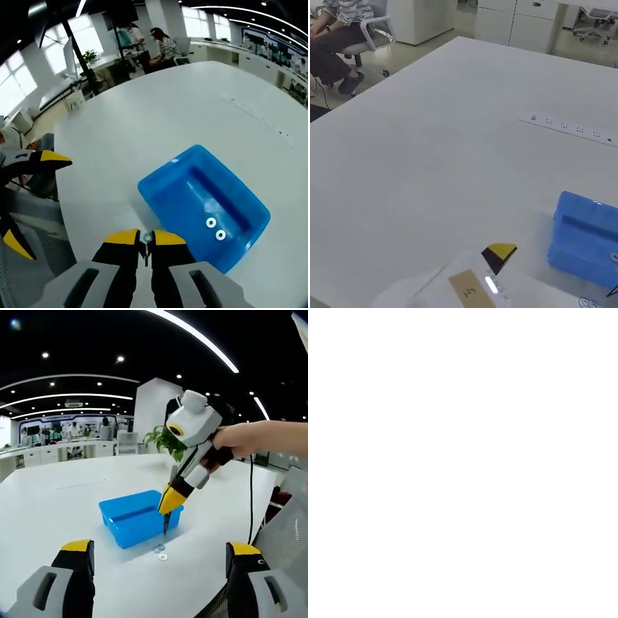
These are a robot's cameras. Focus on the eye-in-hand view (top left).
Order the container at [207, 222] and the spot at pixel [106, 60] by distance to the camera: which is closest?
the container at [207, 222]
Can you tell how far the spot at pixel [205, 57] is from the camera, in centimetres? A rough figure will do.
216 cm
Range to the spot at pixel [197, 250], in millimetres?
152 mm
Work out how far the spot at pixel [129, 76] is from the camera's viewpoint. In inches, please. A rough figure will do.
75 in
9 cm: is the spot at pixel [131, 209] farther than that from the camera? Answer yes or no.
yes
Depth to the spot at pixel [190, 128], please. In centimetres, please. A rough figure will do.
32 cm
